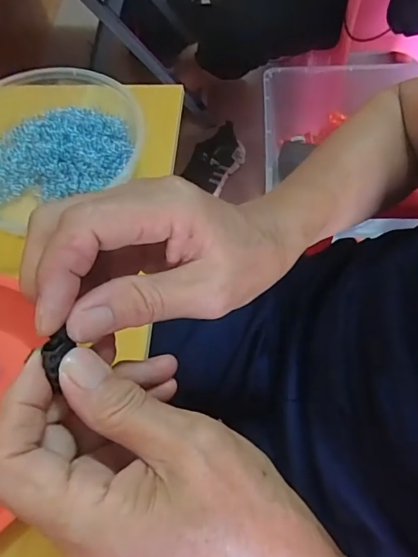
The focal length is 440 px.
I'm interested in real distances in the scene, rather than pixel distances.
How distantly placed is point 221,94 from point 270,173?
54.1 centimetres

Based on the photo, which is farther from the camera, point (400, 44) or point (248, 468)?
point (400, 44)

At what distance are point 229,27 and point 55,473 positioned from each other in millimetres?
839

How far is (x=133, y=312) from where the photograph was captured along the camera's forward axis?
19.2 cm

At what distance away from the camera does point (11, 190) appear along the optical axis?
16.83 inches

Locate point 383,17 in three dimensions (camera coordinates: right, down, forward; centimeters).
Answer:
(31.5, -46.8, 74.7)

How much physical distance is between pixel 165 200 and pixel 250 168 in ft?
3.045

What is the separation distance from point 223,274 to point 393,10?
2.563ft

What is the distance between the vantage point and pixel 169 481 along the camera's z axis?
0.540ft

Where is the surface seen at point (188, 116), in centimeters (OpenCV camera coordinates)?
(-4.4, -42.3, 114.0)

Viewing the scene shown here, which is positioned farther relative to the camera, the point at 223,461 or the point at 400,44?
the point at 400,44

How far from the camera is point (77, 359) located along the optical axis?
182 mm

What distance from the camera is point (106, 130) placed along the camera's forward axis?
0.432m

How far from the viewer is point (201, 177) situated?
1.032 meters

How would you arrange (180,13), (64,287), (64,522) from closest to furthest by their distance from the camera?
1. (64,522)
2. (64,287)
3. (180,13)

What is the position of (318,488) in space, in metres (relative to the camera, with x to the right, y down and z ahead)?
(0.095, 0.177, 0.366)

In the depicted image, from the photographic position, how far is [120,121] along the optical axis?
0.427 metres

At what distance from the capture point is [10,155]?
17.43 inches

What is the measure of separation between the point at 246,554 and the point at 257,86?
1084 millimetres

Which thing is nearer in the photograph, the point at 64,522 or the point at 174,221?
the point at 64,522

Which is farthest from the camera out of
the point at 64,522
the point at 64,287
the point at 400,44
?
the point at 400,44

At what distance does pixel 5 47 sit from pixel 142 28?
0.460 meters

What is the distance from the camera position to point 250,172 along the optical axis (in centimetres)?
107.6
